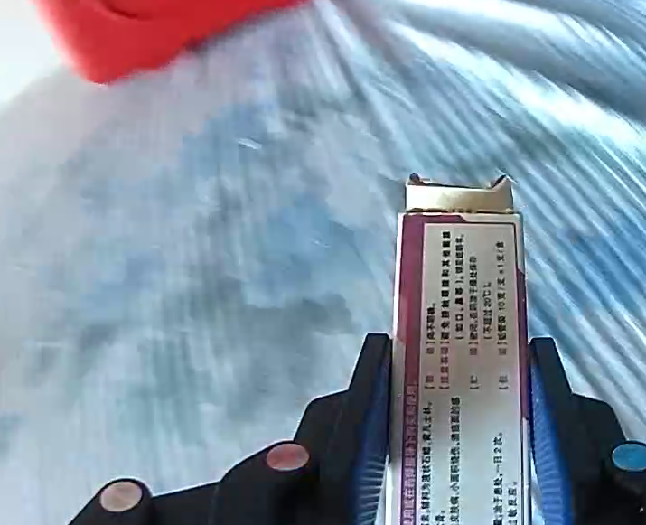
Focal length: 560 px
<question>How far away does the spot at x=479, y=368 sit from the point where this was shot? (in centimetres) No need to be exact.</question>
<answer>Estimated at 10 centimetres.</answer>
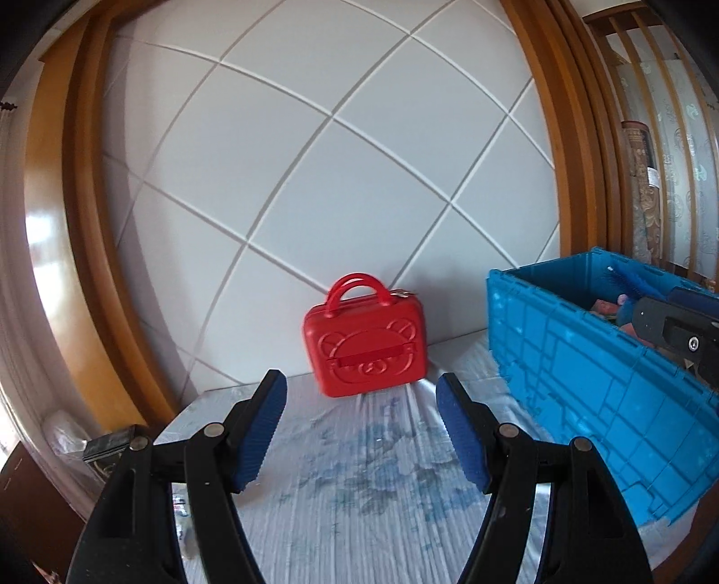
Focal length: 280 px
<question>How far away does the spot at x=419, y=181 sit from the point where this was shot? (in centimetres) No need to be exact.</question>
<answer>Estimated at 72 centimetres.</answer>
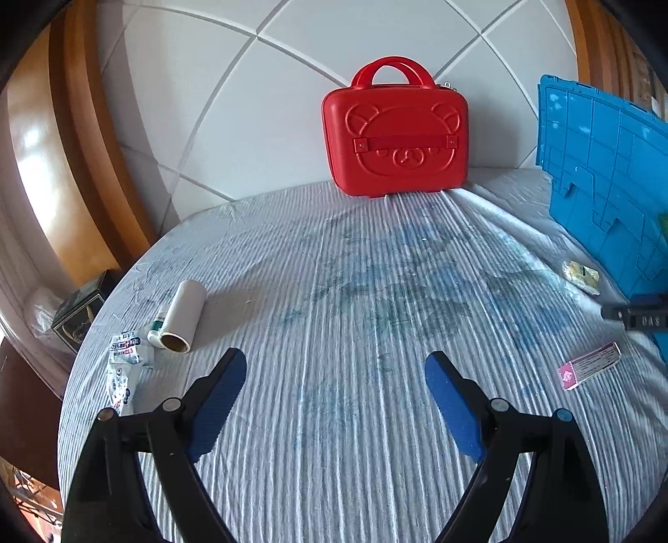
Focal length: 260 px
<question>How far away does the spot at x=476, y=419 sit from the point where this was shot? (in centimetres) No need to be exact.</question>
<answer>Estimated at 6 centimetres.</answer>
